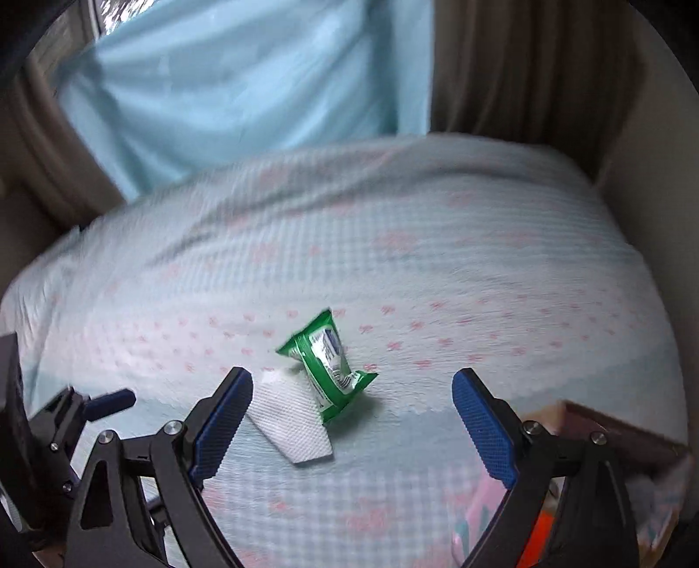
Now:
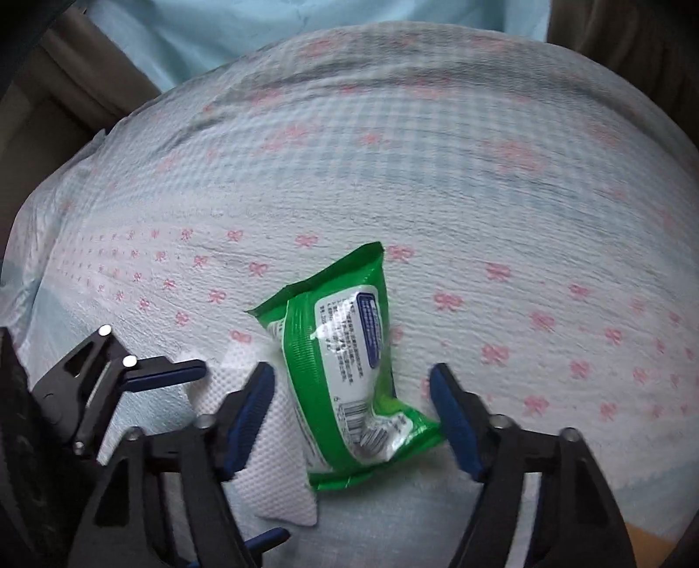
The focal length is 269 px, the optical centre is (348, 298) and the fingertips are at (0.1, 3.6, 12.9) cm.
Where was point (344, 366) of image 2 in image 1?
[327, 355]
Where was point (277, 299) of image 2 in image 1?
[287, 341]
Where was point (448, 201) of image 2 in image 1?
[359, 281]
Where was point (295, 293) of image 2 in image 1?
[297, 336]
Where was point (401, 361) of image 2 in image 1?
[350, 359]
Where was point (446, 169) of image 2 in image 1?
[356, 262]
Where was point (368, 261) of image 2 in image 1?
[326, 316]
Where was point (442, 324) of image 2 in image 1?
[365, 339]
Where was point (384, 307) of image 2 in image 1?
[337, 335]
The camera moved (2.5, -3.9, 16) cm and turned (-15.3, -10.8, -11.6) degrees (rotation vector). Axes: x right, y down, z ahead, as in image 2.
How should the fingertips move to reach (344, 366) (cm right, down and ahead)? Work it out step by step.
Match in image 1: (327, 355)
Lens distortion: small
Without the rotation = (327, 355) rotated by (15.3, 10.8, 11.6) degrees = (374, 282)
Disparity in y = 282 - 366 = -84 px
Pixels from centre = 282 - 298 = -16 px
Depth = (focal length * move down - pixels from centre * move ahead) / disparity = (269 * (-3.9) - (-16) * 16) / (-84) = (-1049.1 - (-256)) / (-84) = -793.1 / (-84) = 9.4 cm
Right of the camera = (x - centre x) * depth / focal length = (344 - 348) * 9.4 / 269 = -0.1 cm
Down from the camera = (y - centre y) * depth / focal length = (366 - 298) * 9.4 / 269 = 2.4 cm
From the fingertips = (right, down, depth) - fingertips = (-0.1, 2.4, 9.4) - (0.1, 3.6, 12.9) = (-0.2, -1.2, -3.5) cm
Between the fingers? no
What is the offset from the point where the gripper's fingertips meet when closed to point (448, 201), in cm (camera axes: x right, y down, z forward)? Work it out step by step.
Match in image 1: (359, 281)
Lens distortion: too large to triangulate
Depth by eye ≈ 15.4 cm
Right of the camera ≈ 6.3 cm
Down from the camera ≈ -6.1 cm
From the fingertips = (right, down, depth) - fingertips = (6.3, -6.1, 15.4) - (0.1, 3.6, 12.9) = (6.2, -9.7, 2.5) cm
Between the fingers? no
